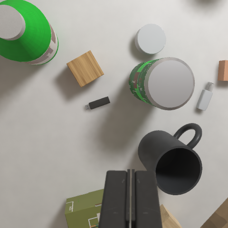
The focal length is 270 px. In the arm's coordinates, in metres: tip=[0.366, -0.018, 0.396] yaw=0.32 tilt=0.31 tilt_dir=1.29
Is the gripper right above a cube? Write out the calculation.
Cube: at (85, 69)
Spot straight below the gripper: (97, 108)
Gap right in the picture ≈ -0.019 m
Gap up in the picture ≈ 0.063 m
Picture right, in the arm's axes = (cos(yaw), sin(yaw)) = (cos(0.32), sin(0.32)) = (0.949, 0.315)
Picture up, in the arm's axes = (-sin(yaw), cos(yaw)) = (-0.315, 0.949)
Move = gap right × picture right + gap up × picture up = -0.019 × (0.949, 0.315) + 0.063 × (-0.315, 0.949) = (-0.038, 0.054) m
Target = tip + move = (0.366, -0.018) + (-0.038, 0.054) = (0.328, 0.036) m
Length of the move = √((-0.038)² + 0.054²) = 0.066 m
Lined up (within 0.02 m)? 0.066 ≥ 0.02, so no
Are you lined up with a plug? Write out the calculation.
Plug: at (98, 103)
Spot straight below the gripper: (97, 108)
Gap right in the picture ≈ 0.001 m
Gap up in the picture ≈ 0.010 m
Picture right, in the arm's axes = (cos(yaw), sin(yaw)) = (cos(0.32), sin(0.32)) = (0.949, 0.315)
Picture up, in the arm's axes = (-sin(yaw), cos(yaw)) = (-0.315, 0.949)
Move = gap right × picture right + gap up × picture up = 0.001 × (0.949, 0.315) + 0.010 × (-0.315, 0.949) = (-0.002, 0.010) m
Target = tip + move = (0.366, -0.018) + (-0.002, 0.010) = (0.364, -0.008) m
Length of the move = √((-0.002)² + 0.010²) = 0.010 m
Lined up (within 0.02 m)? 0.010 < 0.02, so yes
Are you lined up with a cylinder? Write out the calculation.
Cylinder: at (150, 39)
Spot straight below the gripper: (97, 108)
Gap right in the picture ≈ 0.081 m
Gap up in the picture ≈ 0.111 m
Picture right, in the arm's axes = (cos(yaw), sin(yaw)) = (cos(0.32), sin(0.32)) = (0.949, 0.315)
Picture up, in the arm's axes = (-sin(yaw), cos(yaw)) = (-0.315, 0.949)
Move = gap right × picture right + gap up × picture up = 0.081 × (0.949, 0.315) + 0.111 × (-0.315, 0.949) = (0.042, 0.131) m
Target = tip + move = (0.366, -0.018) + (0.042, 0.131) = (0.408, 0.113) m
Length of the move = √(0.042² + 0.131²) = 0.138 m
Lined up (within 0.02 m)? 0.138 ≥ 0.02, so no
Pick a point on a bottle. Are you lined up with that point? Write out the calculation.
Bottle: at (21, 32)
Spot straight below the gripper: (97, 108)
Gap right in the picture ≈ -0.080 m
Gap up in the picture ≈ 0.094 m
Picture right, in the arm's axes = (cos(yaw), sin(yaw)) = (cos(0.32), sin(0.32)) = (0.949, 0.315)
Picture up, in the arm's axes = (-sin(yaw), cos(yaw)) = (-0.315, 0.949)
Move = gap right × picture right + gap up × picture up = -0.080 × (0.949, 0.315) + 0.094 × (-0.315, 0.949) = (-0.106, 0.064) m
Target = tip + move = (0.366, -0.018) + (-0.106, 0.064) = (0.260, 0.046) m
Length of the move = √((-0.106)² + 0.064²) = 0.124 m
Lined up (within 0.02 m)? 0.124 ≥ 0.02, so no
